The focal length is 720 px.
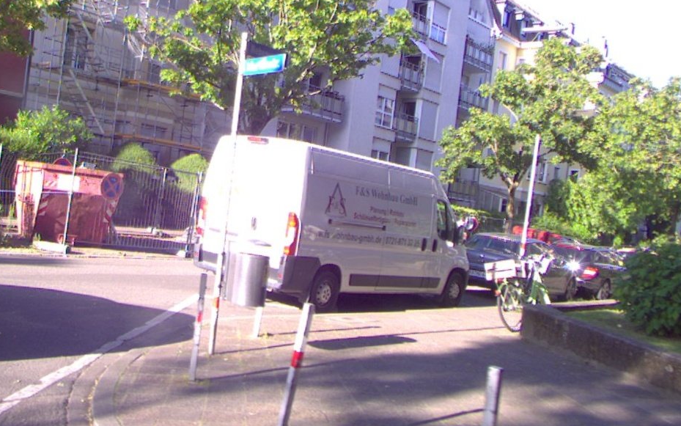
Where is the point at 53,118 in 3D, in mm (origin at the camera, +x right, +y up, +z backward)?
(-8738, 2781, -20920)

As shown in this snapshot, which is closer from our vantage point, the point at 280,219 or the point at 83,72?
the point at 280,219

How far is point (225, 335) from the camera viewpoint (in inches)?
321

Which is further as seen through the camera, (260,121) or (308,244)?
(260,121)

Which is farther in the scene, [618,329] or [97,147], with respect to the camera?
[97,147]

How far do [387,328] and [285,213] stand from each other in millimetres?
2095

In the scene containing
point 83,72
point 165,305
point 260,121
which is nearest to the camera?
point 165,305

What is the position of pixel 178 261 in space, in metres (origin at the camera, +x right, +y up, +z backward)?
(-3.74, -1.08, -16.29)

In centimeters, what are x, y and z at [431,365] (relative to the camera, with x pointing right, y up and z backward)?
(92, -156, -801)

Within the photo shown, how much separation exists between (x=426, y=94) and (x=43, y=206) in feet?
103

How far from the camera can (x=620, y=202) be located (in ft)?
180

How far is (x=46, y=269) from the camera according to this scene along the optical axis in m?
11.6

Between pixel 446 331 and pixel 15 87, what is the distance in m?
19.5

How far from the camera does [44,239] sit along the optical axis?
49.5 ft

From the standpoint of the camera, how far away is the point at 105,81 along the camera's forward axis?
84.4 ft

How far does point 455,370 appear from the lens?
789 cm

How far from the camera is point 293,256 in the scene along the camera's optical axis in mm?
10360

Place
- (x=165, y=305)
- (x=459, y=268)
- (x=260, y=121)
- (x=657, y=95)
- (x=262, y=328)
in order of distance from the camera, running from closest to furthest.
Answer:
(x=262, y=328) < (x=165, y=305) < (x=459, y=268) < (x=260, y=121) < (x=657, y=95)

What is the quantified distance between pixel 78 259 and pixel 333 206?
6145mm

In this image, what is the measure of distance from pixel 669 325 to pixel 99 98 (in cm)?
2216

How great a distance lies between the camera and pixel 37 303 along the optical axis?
27.7ft

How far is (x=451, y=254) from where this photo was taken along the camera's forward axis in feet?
46.0

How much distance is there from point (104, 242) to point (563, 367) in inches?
411
